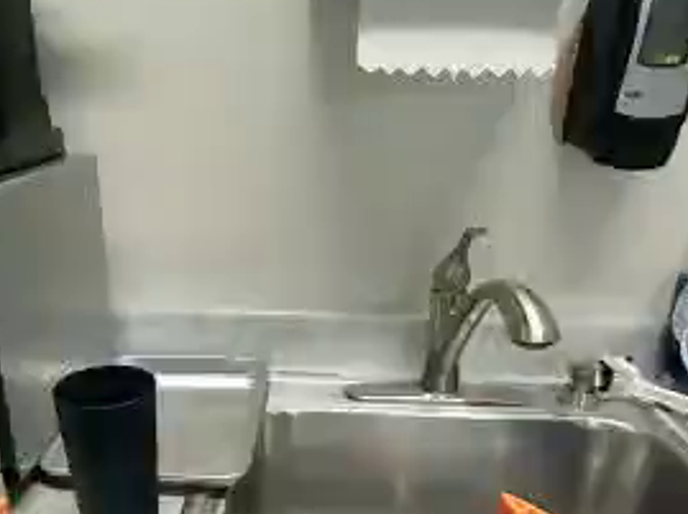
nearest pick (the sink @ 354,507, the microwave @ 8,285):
the microwave
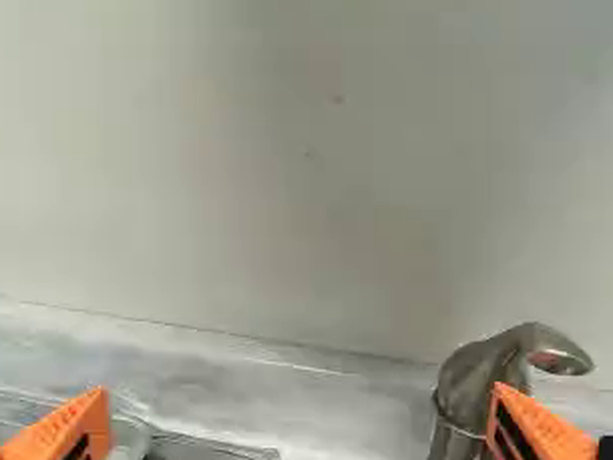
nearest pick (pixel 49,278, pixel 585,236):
pixel 585,236
